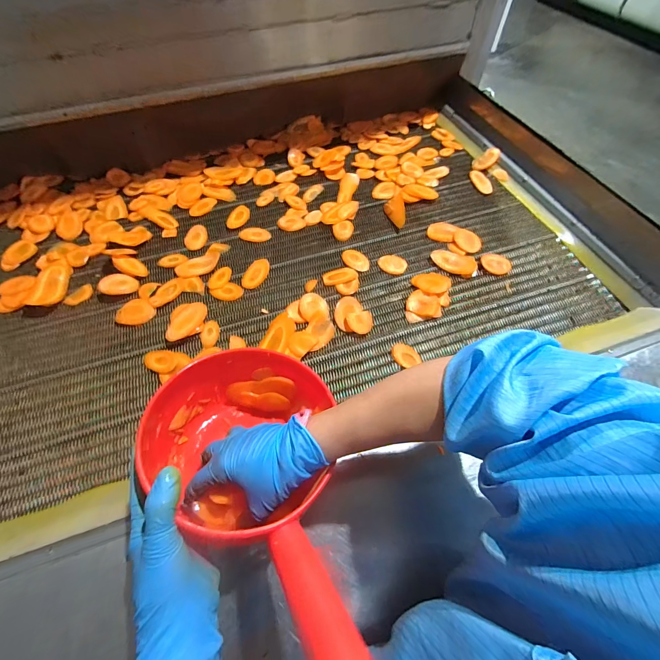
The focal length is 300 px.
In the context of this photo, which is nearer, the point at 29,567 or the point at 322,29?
the point at 29,567

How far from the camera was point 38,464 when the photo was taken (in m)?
0.451

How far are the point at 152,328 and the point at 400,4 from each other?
0.908 meters

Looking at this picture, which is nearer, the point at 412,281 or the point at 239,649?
the point at 239,649

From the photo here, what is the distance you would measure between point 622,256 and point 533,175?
0.286 metres

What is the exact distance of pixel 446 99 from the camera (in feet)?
3.002

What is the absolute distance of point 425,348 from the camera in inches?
21.41

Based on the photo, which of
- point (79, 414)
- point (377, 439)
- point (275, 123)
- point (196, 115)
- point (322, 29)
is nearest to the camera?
point (377, 439)

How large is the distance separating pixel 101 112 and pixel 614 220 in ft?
3.644

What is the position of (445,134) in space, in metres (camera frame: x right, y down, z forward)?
(0.335, -0.565, 0.881)

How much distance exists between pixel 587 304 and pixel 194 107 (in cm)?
103.6

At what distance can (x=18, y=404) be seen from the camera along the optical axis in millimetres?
488

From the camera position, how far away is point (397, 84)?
2.964 feet

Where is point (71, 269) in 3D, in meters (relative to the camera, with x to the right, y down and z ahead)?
(-0.532, -0.125, 0.626)

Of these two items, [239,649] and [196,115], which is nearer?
[239,649]

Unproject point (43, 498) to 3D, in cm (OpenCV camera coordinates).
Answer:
(-40.4, 23.7, 43.0)

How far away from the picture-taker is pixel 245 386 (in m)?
0.409

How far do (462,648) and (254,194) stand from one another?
2.722 ft

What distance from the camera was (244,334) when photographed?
0.551 m

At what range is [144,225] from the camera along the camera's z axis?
0.696m

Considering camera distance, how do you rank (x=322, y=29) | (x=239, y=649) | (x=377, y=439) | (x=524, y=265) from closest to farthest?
(x=377, y=439), (x=239, y=649), (x=524, y=265), (x=322, y=29)

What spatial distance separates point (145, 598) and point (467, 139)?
1090 mm

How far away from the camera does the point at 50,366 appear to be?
519 mm
